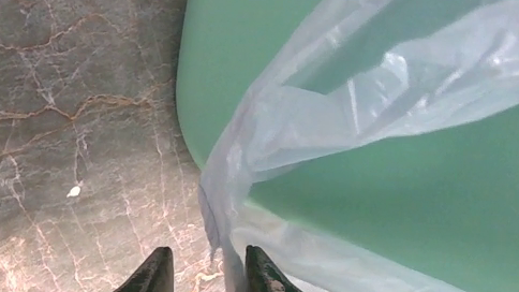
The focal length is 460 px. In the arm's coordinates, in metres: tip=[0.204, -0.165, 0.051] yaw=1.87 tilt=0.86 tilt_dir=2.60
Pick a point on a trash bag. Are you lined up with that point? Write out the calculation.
Trash bag: pixel (462, 26)
Where the gripper would land if it went straight down: (132, 218)
Offset right in the picture: about 0.031 m
Offset up in the picture: about 0.070 m
Picture right, in the arm's axes = (cos(yaw), sin(yaw)) = (cos(1.87), sin(1.87)) = (-0.295, 0.956)
Picture up, in the arm's axes = (-sin(yaw), cos(yaw)) = (-0.956, -0.295)
Move = offset right * picture right + offset up * picture up = 0.031 * (-0.295, 0.956) + 0.070 * (-0.956, -0.295) = (-0.076, 0.009) m
Target = tip + move = (0.204, -0.165) + (-0.076, 0.009) = (0.128, -0.156) m
Length of the move = sqrt((-0.076)^2 + 0.009^2) = 0.077 m
Lined up (within 0.02 m)? 0.077 >= 0.02, so no
